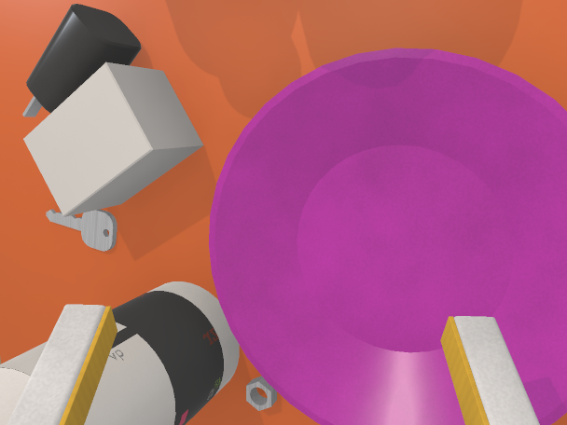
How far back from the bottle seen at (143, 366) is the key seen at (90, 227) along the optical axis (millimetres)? 76 millimeters
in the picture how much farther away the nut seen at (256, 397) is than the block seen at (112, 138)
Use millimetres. 36 millimeters
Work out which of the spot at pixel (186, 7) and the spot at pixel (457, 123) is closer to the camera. the spot at pixel (457, 123)
